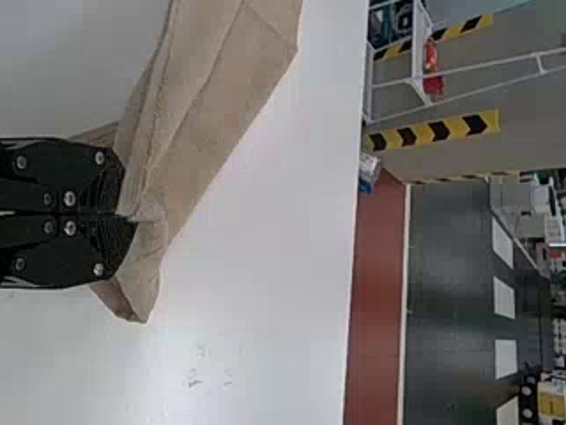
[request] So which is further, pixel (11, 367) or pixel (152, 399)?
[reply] pixel (152, 399)
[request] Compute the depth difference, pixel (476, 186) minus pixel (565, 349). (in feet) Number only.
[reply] -21.5
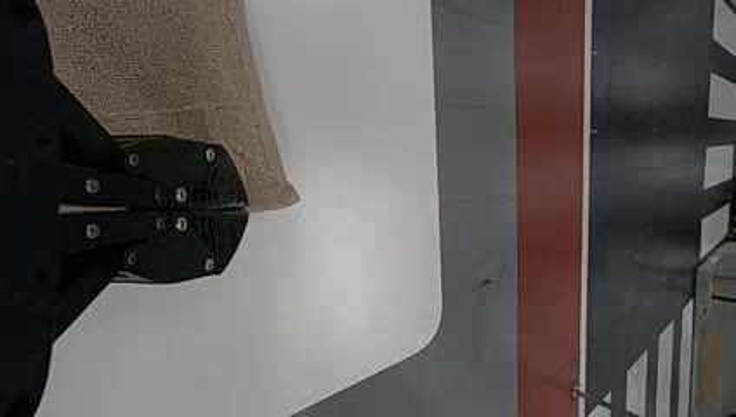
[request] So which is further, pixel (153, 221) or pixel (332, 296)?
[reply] pixel (332, 296)
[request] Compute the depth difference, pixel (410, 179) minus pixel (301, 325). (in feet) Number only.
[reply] 0.2
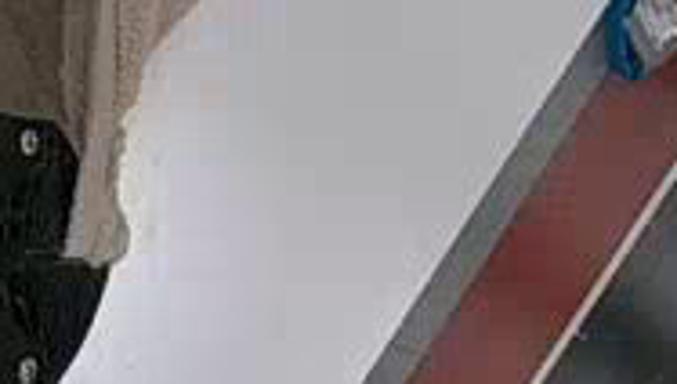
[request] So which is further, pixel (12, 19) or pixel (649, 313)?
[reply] pixel (649, 313)
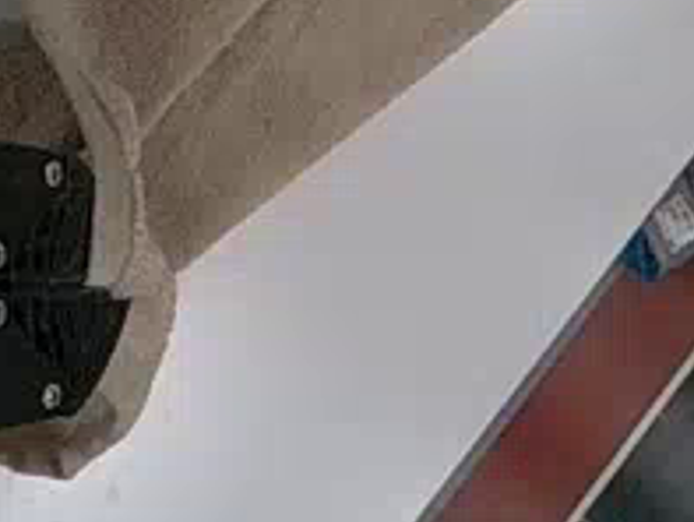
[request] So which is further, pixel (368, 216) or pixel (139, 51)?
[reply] pixel (368, 216)
